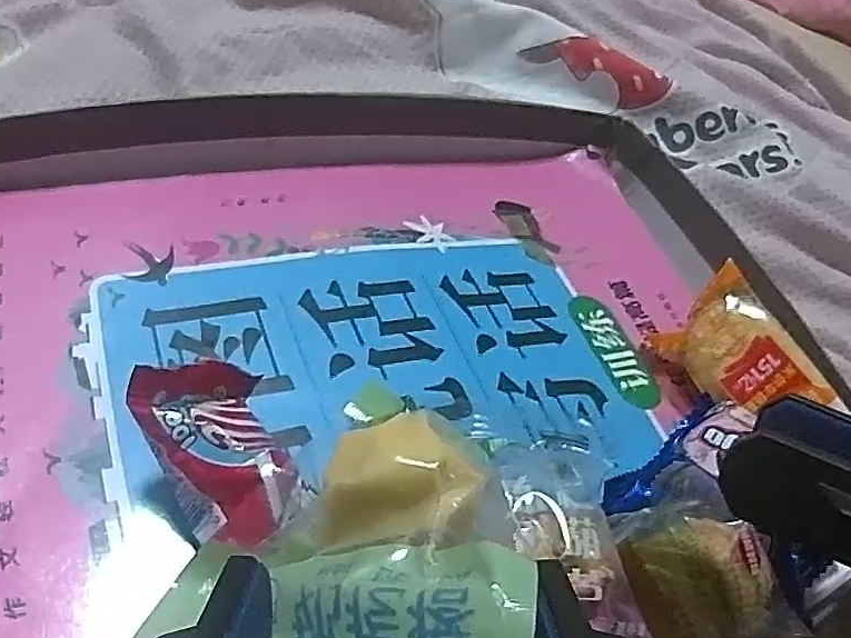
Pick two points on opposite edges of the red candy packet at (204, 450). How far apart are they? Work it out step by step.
Actual size ≈ 2.4 cm
Endpoints: (165, 471), (260, 423)
Apparent size = sqrt((260 - 165)^2 + (471 - 423)^2) = 106 px
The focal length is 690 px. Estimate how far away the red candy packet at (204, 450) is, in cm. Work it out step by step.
Depth = focal length * actual size / apparent size = 690 * 2.4 / 106 = 15.6 cm
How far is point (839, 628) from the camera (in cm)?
18.9
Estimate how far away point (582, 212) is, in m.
0.279
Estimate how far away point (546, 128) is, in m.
0.286
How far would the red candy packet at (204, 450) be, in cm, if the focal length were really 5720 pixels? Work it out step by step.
Depth = focal length * actual size / apparent size = 5720 * 2.4 / 106 = 129.5 cm
